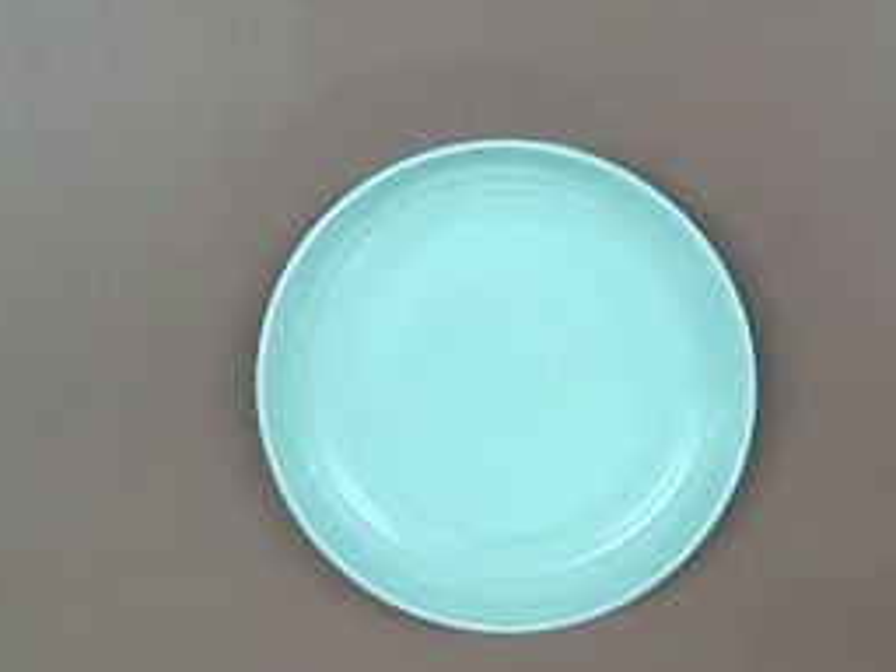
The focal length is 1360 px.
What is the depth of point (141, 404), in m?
0.567
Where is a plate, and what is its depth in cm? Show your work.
Position in the image: (505, 344)
Edge pixels: (257, 386), (754, 386)
Apparent size = 754 - 257 = 497 px
Real size ≈ 19.9 cm
Distance from the camera = focal length · real size / apparent size = 1360 · 19.9 / 497 = 54.5 cm
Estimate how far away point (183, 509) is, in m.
0.574
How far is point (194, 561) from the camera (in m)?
0.578
